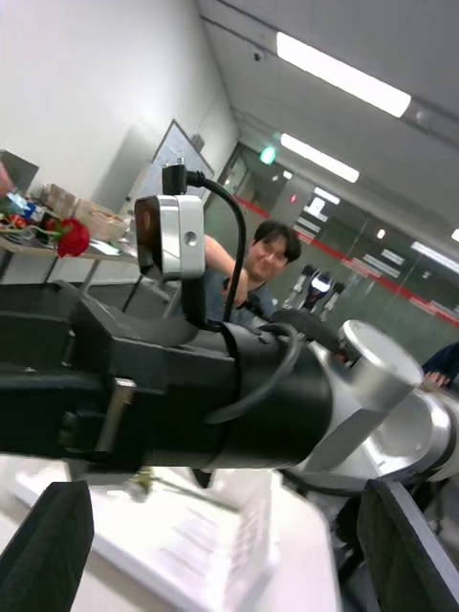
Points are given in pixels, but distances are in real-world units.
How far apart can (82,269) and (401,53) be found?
10.566 feet

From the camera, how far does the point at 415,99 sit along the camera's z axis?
278.3 centimetres

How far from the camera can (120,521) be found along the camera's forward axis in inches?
21.52

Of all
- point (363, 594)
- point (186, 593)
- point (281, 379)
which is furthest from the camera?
point (363, 594)

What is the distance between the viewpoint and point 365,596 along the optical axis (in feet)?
6.128

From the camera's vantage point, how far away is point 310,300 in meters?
4.369

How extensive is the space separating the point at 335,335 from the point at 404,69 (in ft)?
9.954

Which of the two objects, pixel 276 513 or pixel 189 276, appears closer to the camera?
pixel 189 276

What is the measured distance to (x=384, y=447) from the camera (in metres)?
0.300

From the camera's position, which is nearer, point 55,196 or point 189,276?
point 189,276

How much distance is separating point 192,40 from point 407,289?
161.45 inches

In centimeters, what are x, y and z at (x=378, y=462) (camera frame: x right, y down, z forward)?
(11.6, 12.0, 28.7)

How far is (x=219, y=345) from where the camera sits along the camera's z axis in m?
0.199

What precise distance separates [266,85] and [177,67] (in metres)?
0.996

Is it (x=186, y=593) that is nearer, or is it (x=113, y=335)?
(x=113, y=335)

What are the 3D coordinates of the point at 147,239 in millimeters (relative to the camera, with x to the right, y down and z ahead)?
(-41, -34, 193)

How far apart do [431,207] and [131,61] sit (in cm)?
373.5

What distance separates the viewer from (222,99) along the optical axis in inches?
179.78

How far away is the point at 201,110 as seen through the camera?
167.12 inches

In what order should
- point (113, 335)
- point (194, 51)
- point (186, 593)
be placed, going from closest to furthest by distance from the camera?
point (113, 335)
point (186, 593)
point (194, 51)

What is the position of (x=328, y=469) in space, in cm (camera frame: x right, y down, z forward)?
(7.3, 11.8, 26.9)

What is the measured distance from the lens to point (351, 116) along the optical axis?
11.646ft

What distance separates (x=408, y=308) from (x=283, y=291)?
71.60 inches
